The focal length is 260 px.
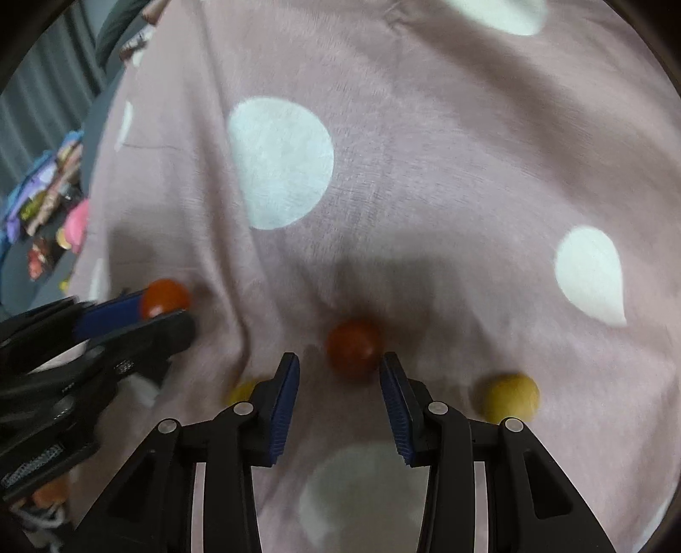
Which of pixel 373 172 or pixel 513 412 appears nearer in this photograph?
pixel 513 412

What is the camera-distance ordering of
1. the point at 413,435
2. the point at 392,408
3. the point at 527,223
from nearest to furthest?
the point at 413,435 → the point at 392,408 → the point at 527,223

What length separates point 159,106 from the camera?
0.402 feet

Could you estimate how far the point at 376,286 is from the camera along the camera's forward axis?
0.119 m

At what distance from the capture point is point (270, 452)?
0.064 m

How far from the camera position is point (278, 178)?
118 millimetres

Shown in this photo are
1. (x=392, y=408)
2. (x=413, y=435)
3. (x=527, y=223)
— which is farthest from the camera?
(x=527, y=223)

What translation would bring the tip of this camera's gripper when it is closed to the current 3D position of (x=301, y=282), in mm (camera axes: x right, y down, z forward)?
(-19, -41, 0)

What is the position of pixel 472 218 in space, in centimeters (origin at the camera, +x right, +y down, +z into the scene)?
(6.7, -3.6, 11.5)

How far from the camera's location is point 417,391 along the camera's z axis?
8.9 centimetres

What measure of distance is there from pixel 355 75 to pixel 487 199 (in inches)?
3.85

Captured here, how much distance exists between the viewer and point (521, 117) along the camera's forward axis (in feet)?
0.279

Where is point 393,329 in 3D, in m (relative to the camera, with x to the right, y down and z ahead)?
(0.025, 0.018, 0.120)

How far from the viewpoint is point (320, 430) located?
0.391ft

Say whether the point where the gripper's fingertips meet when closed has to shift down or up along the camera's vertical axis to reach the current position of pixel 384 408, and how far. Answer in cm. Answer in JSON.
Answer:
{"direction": "down", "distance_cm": 2.2}

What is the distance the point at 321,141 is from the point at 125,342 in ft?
0.415

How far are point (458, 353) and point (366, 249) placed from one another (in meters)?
0.065

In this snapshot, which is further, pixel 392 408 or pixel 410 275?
pixel 410 275

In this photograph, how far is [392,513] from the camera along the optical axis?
0.087 metres

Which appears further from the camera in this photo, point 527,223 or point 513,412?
point 527,223

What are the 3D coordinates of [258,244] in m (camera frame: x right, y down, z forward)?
(-0.041, -0.024, 0.128)

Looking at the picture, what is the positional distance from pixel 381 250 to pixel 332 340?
1.90 inches

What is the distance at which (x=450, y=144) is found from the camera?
11.2 centimetres

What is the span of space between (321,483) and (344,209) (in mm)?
134

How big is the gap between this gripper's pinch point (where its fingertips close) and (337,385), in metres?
0.013

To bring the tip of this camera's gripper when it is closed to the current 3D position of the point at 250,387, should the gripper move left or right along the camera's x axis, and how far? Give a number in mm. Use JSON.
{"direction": "left", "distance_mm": 46}

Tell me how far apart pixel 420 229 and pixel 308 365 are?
0.091 metres
